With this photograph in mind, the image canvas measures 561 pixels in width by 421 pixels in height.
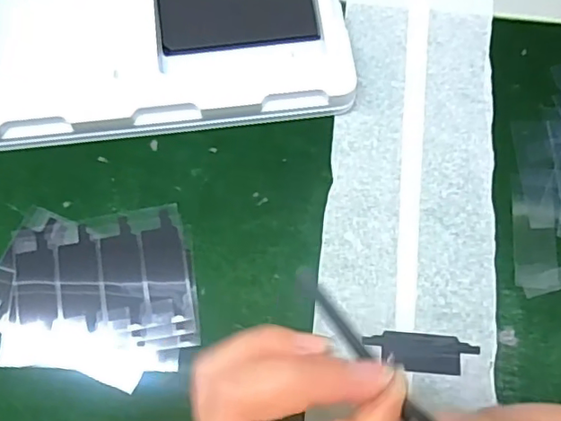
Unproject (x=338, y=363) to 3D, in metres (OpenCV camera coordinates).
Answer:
(0.017, 0.044, 0.161)

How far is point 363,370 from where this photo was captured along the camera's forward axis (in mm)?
161

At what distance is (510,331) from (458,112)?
0.410 feet

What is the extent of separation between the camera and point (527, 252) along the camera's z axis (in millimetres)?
302

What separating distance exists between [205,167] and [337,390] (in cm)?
17.9

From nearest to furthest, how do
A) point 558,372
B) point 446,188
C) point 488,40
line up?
point 558,372 < point 446,188 < point 488,40

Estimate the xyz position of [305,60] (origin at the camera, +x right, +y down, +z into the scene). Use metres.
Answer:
(0.014, -0.084, 0.319)

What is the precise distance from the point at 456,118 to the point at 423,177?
43 mm

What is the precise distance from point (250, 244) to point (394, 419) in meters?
0.153

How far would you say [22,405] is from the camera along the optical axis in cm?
26.3

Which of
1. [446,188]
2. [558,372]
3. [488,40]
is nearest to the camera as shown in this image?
[558,372]

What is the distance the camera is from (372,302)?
0.952 ft

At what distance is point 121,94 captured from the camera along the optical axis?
1.015 feet

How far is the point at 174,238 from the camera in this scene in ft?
0.973

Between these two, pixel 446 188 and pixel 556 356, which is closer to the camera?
pixel 556 356

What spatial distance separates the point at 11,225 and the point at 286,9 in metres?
0.199

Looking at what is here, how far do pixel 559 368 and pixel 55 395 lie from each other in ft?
0.809

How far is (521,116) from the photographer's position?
1.078ft

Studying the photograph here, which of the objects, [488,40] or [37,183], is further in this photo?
[488,40]

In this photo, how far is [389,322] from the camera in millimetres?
287

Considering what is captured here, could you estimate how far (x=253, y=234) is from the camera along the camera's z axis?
300 millimetres

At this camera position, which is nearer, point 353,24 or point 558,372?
point 558,372

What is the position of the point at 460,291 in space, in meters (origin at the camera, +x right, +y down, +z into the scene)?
(0.093, 0.042, 0.294)
